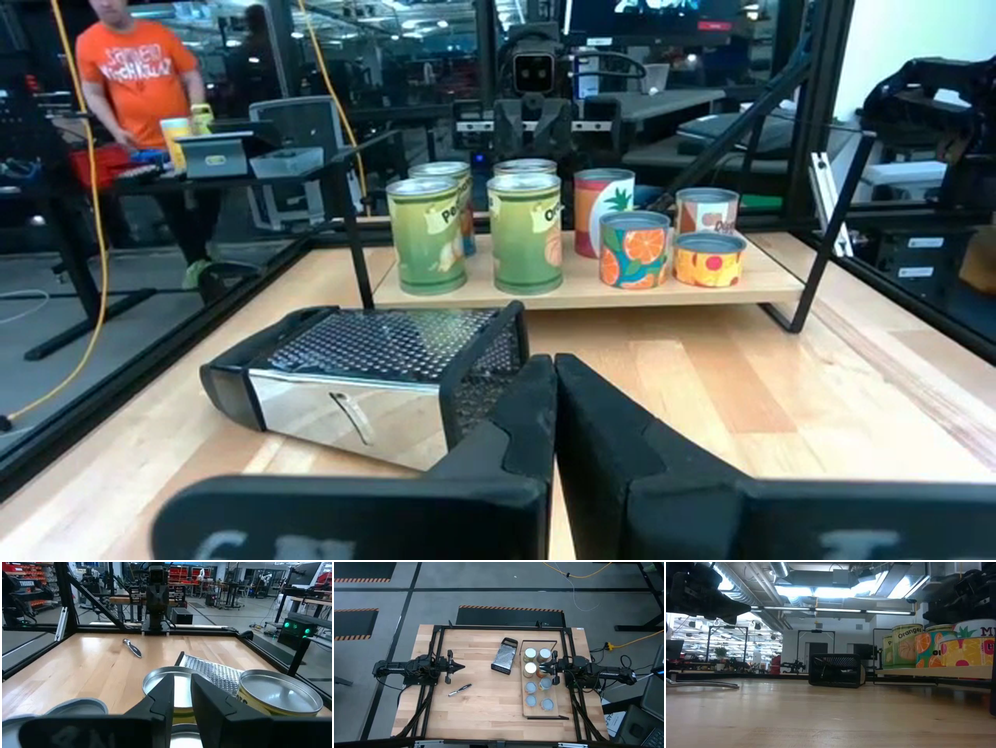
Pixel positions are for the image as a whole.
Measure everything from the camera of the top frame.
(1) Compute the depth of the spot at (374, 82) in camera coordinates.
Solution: 3485 mm, roughly.
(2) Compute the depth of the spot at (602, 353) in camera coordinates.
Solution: 452 mm, roughly.
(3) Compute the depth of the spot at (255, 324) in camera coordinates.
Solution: 550 mm, roughly.
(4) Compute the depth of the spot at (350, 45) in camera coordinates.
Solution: 3430 mm, roughly.
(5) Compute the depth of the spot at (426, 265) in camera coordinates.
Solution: 465 mm, roughly.
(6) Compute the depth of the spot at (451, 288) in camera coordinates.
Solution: 481 mm, roughly.
